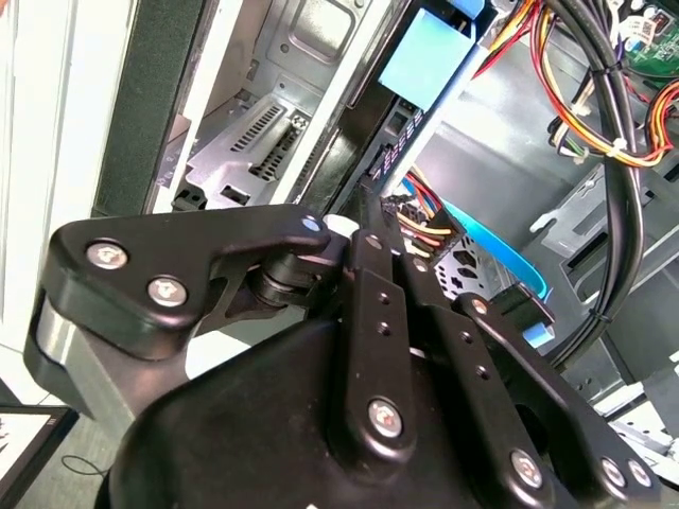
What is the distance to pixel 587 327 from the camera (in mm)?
214

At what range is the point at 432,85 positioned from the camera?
0.468 ft

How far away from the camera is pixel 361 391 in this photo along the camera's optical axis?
0.07 meters

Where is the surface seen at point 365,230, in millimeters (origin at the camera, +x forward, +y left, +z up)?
(126, -8, 6)

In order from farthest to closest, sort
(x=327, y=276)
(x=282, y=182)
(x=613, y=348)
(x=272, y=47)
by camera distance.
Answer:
(x=272, y=47)
(x=613, y=348)
(x=282, y=182)
(x=327, y=276)

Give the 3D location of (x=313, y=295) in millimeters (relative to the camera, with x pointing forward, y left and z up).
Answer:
(115, 7, -12)

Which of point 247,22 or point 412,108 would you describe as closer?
point 412,108

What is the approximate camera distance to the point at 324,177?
170 millimetres

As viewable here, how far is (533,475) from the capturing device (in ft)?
0.21

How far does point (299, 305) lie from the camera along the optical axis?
113 millimetres

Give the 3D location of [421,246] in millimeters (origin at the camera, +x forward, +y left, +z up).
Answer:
(182, -36, 2)

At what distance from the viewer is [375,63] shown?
0.14 meters

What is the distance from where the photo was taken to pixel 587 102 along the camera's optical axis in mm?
221

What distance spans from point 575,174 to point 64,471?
2950 millimetres

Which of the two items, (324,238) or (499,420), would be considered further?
(324,238)

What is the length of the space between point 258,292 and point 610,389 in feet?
0.63

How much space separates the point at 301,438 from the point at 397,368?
21 mm

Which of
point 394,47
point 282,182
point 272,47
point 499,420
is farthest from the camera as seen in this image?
point 272,47

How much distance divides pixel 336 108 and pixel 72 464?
2.90m

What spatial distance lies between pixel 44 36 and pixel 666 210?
0.42 meters

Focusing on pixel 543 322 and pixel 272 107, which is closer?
pixel 543 322

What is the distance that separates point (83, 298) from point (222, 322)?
38 millimetres

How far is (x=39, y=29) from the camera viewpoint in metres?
0.30
